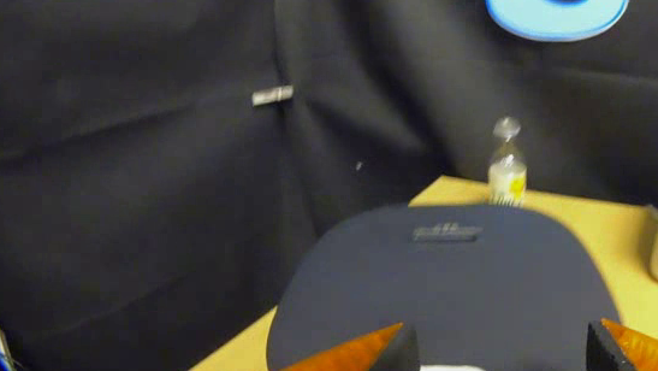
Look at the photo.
Input: Can you tell me whether the rice cooker at (x=444, y=292) or the spot at pixel (x=386, y=113) is closer to the camera?
A) the spot at pixel (x=386, y=113)
B) the rice cooker at (x=444, y=292)
Output: B
Input: Next, the distance between the rice cooker at (x=444, y=292) and the spot at pixel (x=386, y=113).
A) 27.3 inches
B) 7.4 inches
C) 14.2 inches
Output: A
Input: Between the spot at pixel (x=378, y=283) and the spot at pixel (x=385, y=322), how far is it?
A) 1.6 inches
B) 0.9 inches
C) 0.5 inches
Output: A
Input: I'm trying to figure out if the spot at pixel (x=385, y=322) or the spot at pixel (x=378, y=283) is closer to the camera. Which?
A) the spot at pixel (x=378, y=283)
B) the spot at pixel (x=385, y=322)
Output: B
Input: How far is the spot at pixel (x=599, y=62) from where the picture was taken?
A) 42.3 inches
B) 21.0 inches
C) 5.2 inches
D) 10.5 inches
Output: B
